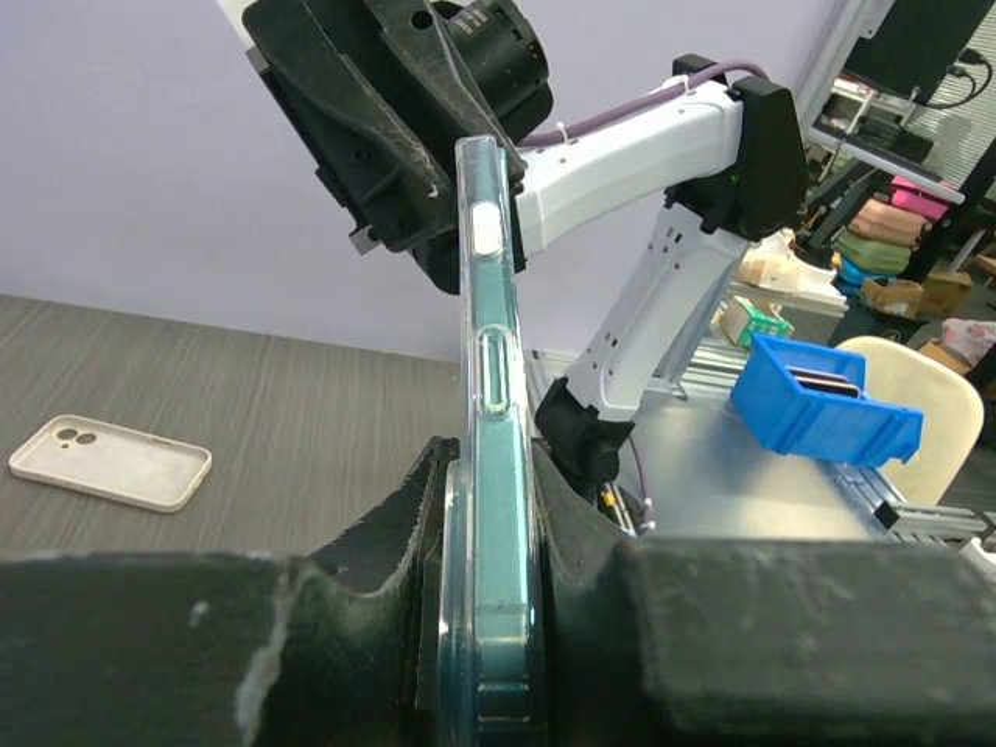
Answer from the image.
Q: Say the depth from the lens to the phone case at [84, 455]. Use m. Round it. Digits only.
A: 0.55
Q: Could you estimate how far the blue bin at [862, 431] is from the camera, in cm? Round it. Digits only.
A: 85
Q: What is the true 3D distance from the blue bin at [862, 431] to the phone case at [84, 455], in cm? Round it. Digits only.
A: 93
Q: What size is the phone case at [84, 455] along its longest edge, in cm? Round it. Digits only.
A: 15
